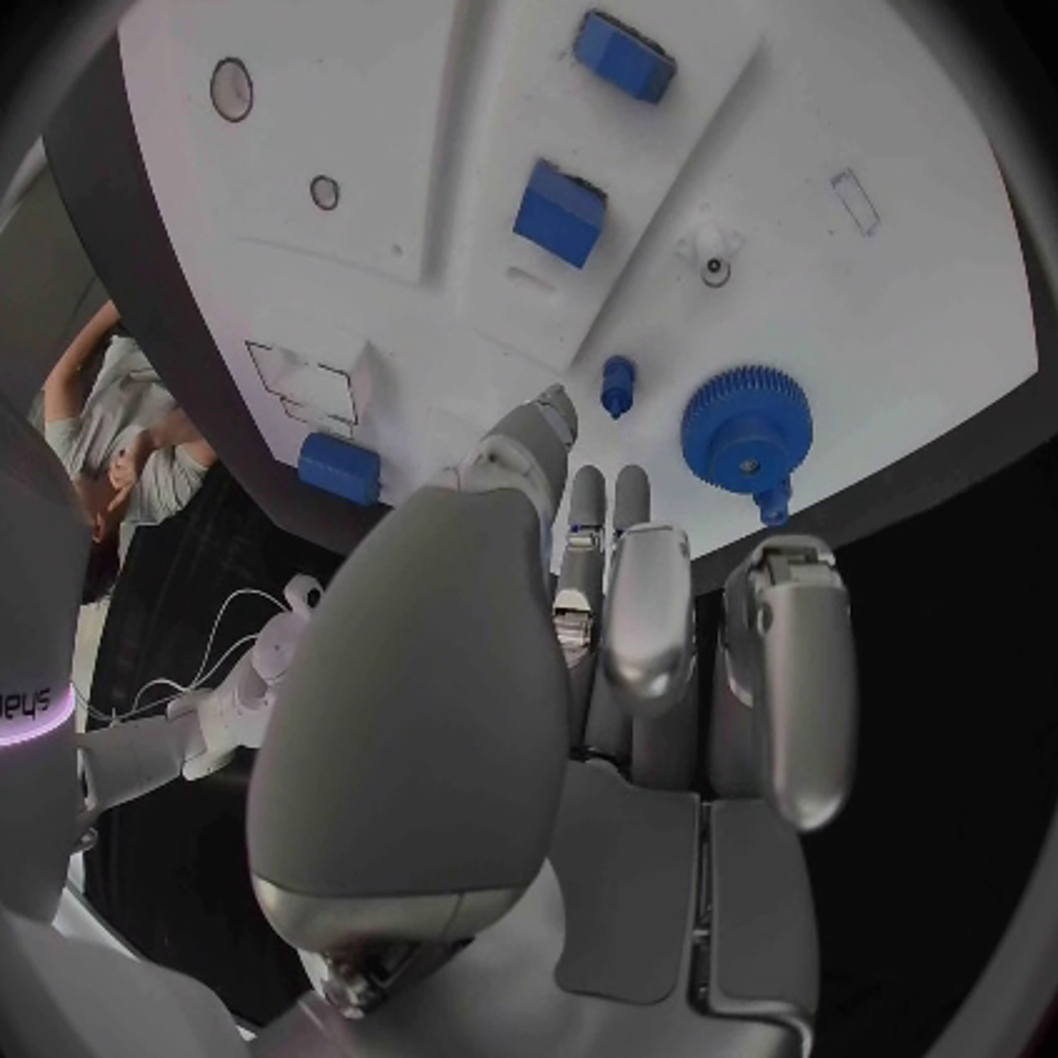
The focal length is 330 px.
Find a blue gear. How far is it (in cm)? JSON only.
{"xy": [744, 431], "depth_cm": 11.3}
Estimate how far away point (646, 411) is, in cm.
14.6
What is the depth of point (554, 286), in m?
0.100
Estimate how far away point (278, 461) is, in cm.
29.9
